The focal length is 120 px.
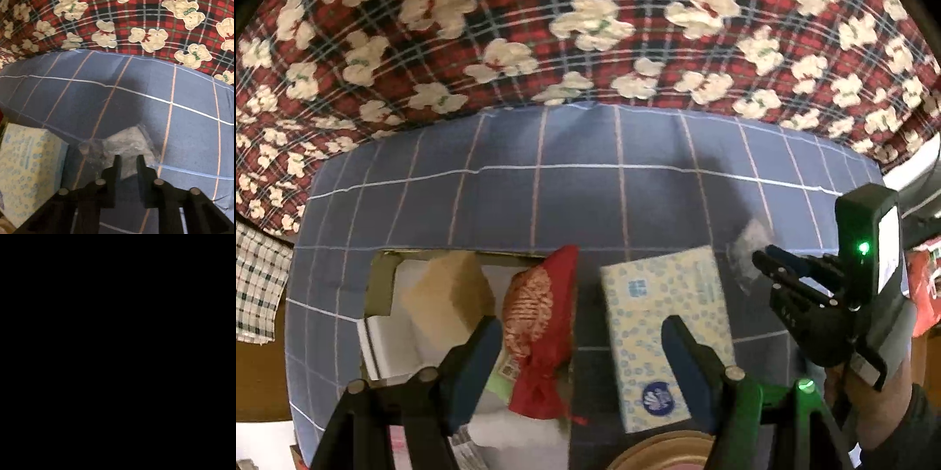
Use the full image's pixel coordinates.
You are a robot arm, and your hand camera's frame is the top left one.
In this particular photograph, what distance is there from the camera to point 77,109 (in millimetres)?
175

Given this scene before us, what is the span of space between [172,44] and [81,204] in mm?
262

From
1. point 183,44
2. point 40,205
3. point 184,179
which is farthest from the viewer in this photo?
point 183,44

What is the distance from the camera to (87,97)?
0.602 feet

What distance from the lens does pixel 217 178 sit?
4.11 inches

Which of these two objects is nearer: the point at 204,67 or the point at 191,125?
the point at 191,125

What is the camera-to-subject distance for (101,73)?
8.17 inches

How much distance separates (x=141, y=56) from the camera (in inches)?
9.30

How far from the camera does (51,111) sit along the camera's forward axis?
18.0 centimetres

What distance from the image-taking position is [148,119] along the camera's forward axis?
0.157 meters

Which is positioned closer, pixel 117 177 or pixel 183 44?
pixel 117 177

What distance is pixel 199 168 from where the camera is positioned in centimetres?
11.7

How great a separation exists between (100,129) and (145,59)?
6.56 inches

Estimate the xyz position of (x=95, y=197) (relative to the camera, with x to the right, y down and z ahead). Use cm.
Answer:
(-1.4, 4.7, 5.9)

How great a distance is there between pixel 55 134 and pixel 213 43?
1.012 ft

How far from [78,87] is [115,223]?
8.18 inches

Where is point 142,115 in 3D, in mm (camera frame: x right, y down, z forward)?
(34, -3, 161)
